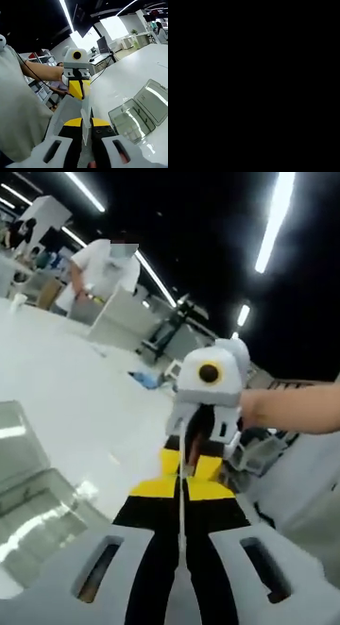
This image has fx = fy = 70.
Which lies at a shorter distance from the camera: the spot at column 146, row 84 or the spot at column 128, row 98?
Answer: spot at column 146, row 84
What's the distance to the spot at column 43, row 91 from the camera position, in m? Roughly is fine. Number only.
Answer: 1.64
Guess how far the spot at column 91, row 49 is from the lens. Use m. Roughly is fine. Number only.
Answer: 2.66
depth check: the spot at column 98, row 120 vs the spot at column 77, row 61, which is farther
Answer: spot at column 77, row 61
